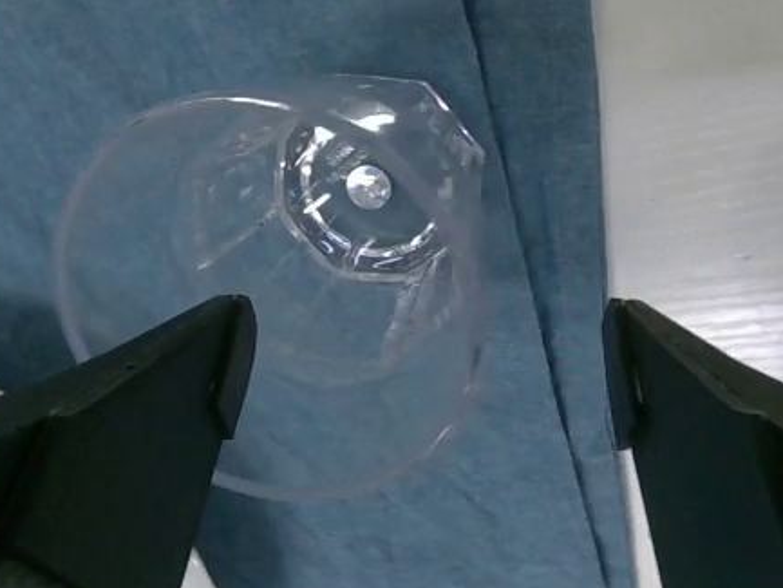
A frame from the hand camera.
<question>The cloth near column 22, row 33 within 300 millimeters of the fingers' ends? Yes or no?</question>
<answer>yes</answer>
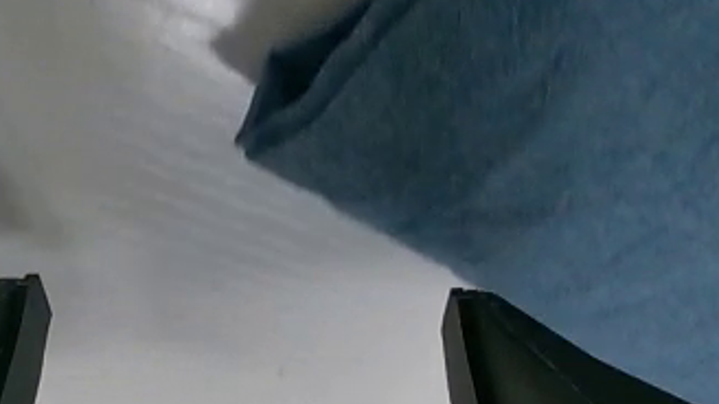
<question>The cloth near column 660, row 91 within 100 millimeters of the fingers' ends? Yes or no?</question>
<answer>yes</answer>
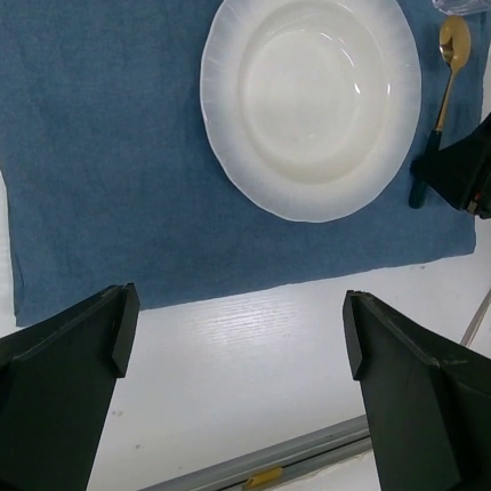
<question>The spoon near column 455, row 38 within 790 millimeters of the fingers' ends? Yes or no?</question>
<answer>yes</answer>
